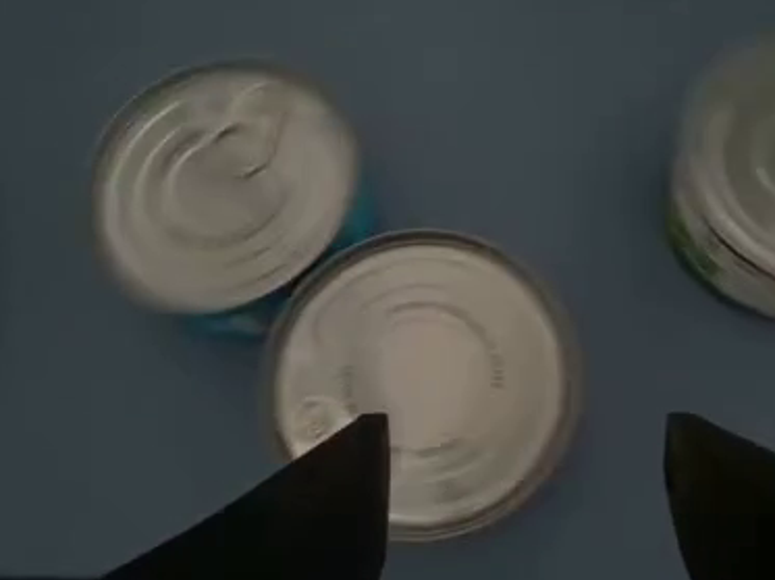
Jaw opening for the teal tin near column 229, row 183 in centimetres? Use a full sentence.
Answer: The teal tin near column 229, row 183 is approximately 8.5 cm in width.
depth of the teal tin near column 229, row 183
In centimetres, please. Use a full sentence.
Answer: The teal tin near column 229, row 183 lies at roughly 20.8 cm from the camera.
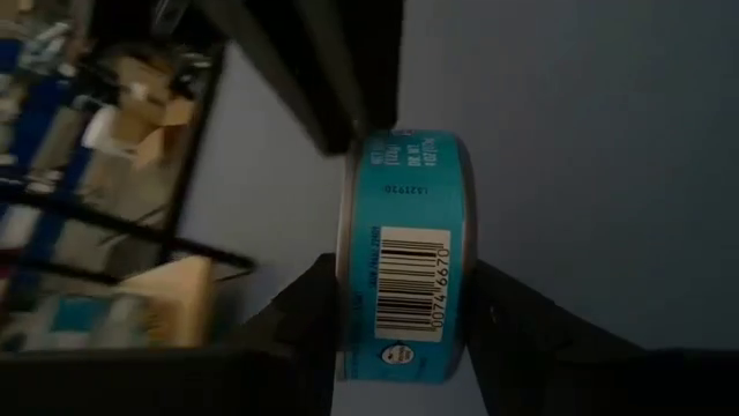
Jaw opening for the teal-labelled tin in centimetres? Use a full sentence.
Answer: The teal-labelled tin is approximately 3.1 cm in width.
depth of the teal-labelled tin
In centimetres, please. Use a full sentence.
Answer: The teal-labelled tin lies at roughly 8.5 cm from the camera.
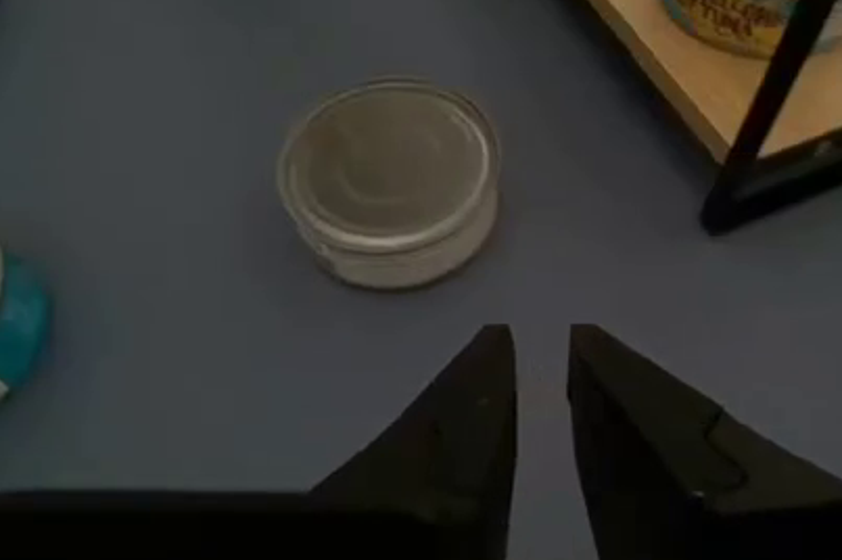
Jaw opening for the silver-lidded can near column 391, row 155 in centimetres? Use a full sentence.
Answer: The silver-lidded can near column 391, row 155 is approximately 8.2 cm in width.
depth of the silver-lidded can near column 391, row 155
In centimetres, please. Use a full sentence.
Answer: The silver-lidded can near column 391, row 155 lies at roughly 26.2 cm from the camera.
